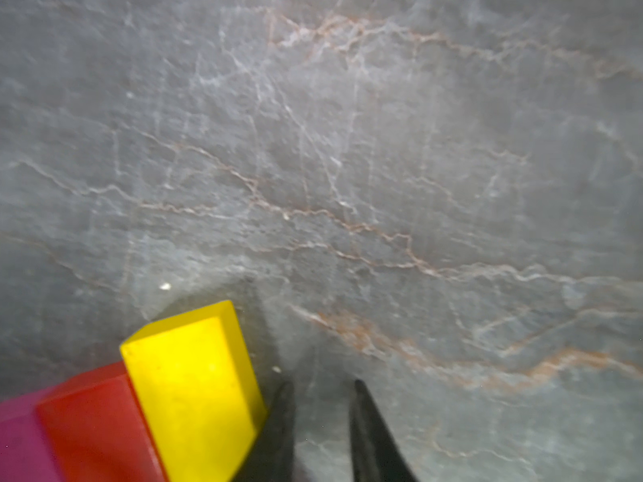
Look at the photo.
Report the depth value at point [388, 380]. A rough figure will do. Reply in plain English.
Its depth is about 100 millimetres.

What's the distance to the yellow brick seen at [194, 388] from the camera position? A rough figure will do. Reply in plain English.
81 millimetres.

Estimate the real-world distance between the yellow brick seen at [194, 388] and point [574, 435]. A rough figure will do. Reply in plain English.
That's roughly 143 millimetres.

